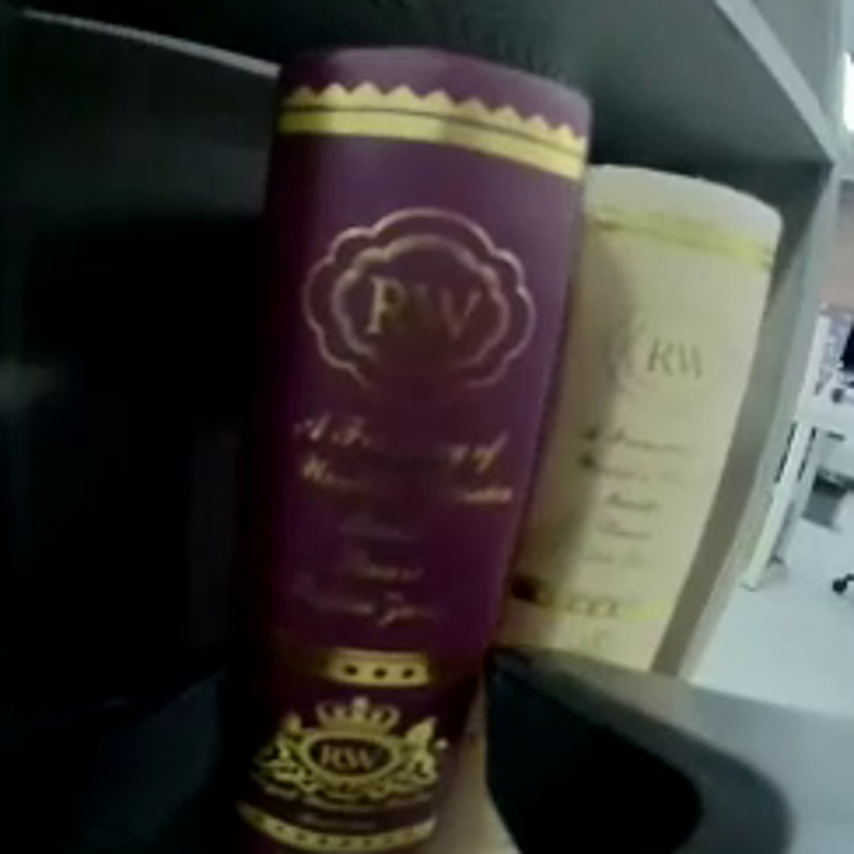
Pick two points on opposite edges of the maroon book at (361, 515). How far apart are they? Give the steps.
Physical size ≈ 4.2 cm
Edges: (252, 504), (517, 533)
Apparent size = √((517 - 252)² + (533 - 504)²) = 267 px
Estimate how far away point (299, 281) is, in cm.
7.2
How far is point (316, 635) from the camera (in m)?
0.078
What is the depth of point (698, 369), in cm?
9.6
